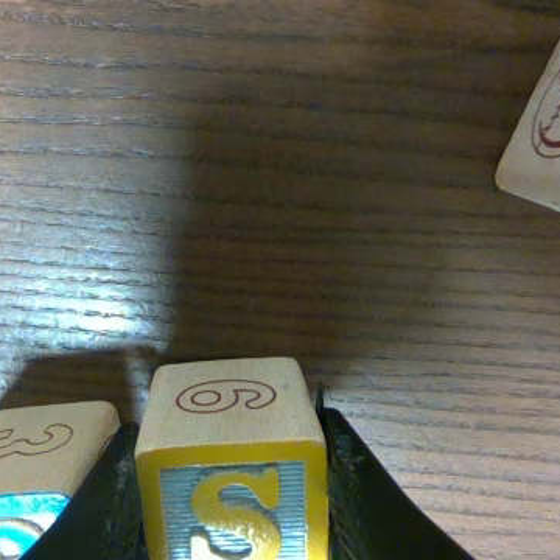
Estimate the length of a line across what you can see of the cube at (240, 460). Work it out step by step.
Physical size ≈ 3.0 cm
Edges: (137, 464), (325, 457)
Apparent size = √((325 − 137)² + (464 − 457)²) = 188 px
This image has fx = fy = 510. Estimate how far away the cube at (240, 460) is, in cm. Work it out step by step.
Distance = focal length × physical size ÷ apparent size = 510 × 3.0 ÷ 188 = 8.1 cm
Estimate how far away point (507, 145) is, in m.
0.092
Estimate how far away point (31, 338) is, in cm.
10.6
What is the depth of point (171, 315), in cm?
10.3
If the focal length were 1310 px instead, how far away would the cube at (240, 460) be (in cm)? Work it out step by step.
Distance = focal length × physical size ÷ apparent size = 1310 × 3.0 ÷ 188 = 20.9 cm
